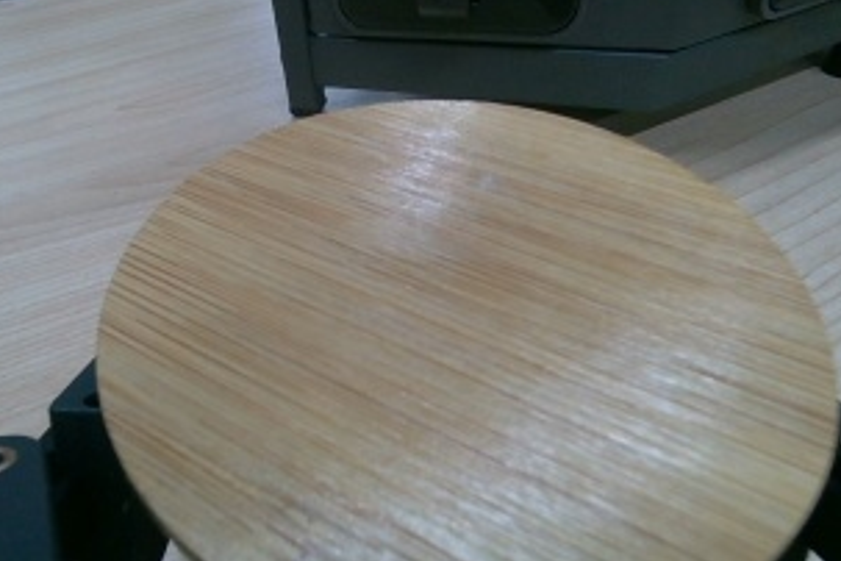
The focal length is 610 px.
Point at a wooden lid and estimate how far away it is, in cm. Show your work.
Pixel: (467, 365)
Edges: (98, 365), (834, 365)
Apparent size = 834 - 98 = 736 px
Physical size ≈ 6.5 cm
Depth = focal length * physical size / apparent size = 610 * 6.5 / 736 = 5.4 cm
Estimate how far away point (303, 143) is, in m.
0.07
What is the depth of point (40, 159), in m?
0.25
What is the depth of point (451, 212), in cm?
6.4
